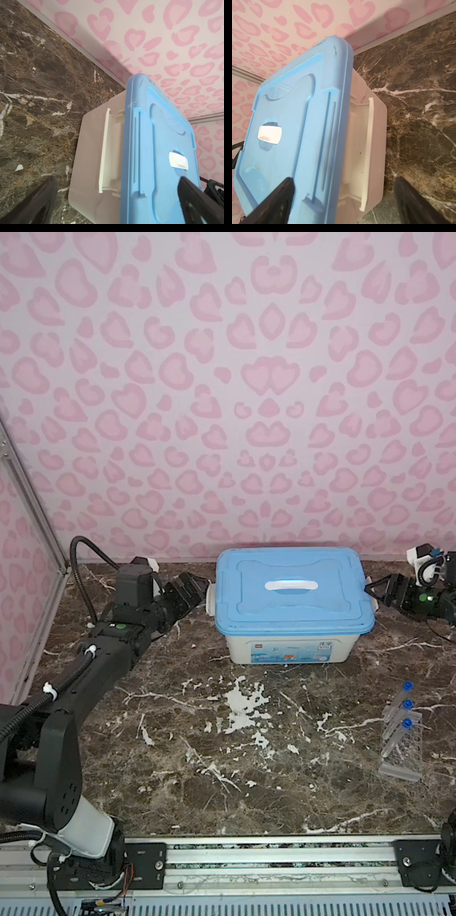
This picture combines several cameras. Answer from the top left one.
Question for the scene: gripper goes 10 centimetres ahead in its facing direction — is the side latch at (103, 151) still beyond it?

no

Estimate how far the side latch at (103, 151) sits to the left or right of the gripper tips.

0.014 metres left

